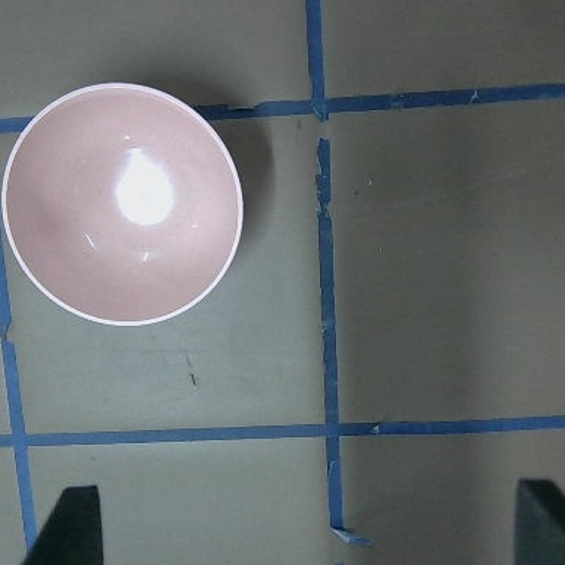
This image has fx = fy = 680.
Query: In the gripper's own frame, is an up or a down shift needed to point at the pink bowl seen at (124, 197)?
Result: Up
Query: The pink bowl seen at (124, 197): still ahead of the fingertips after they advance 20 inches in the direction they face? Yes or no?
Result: No
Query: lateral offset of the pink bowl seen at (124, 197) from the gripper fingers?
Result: Left by 10.2 centimetres
